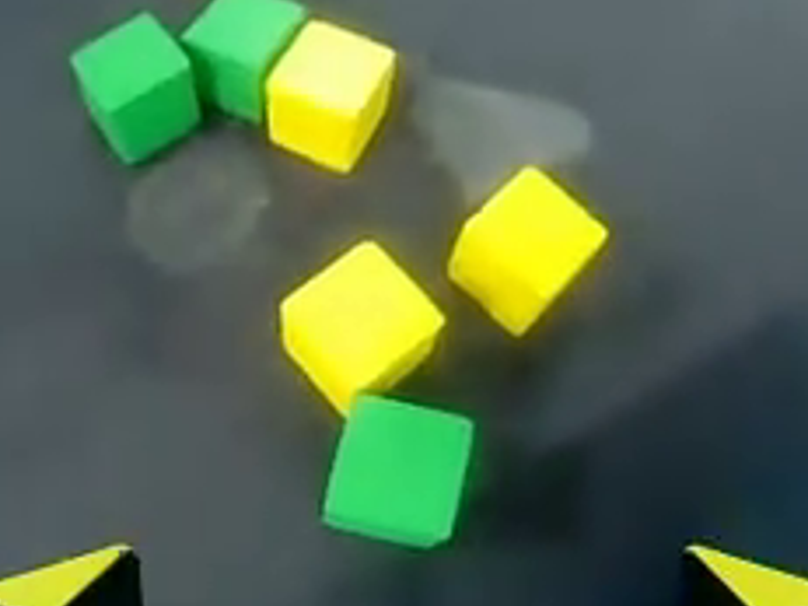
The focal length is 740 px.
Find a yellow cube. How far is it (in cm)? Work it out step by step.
Location: (362, 324)
Edge pixels: (321, 275), (399, 379)
Size in the image = sqrt((399 - 321)^2 + (379 - 275)^2) = 130 px
Actual size: about 3.2 cm
Distance = focal length * actual size / size in the image = 740 * 3.2 / 130 = 18.2 cm
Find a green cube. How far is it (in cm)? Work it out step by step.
Location: (400, 457)
Edge pixels: (384, 542), (414, 405)
Size in the image = sqrt((414 - 384)^2 + (542 - 405)^2) = 140 px
Actual size: about 3.3 cm
Distance = focal length * actual size / size in the image = 740 * 3.3 / 140 = 17.4 cm
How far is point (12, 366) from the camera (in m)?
0.191
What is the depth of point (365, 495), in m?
0.163
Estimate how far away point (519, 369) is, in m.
0.213
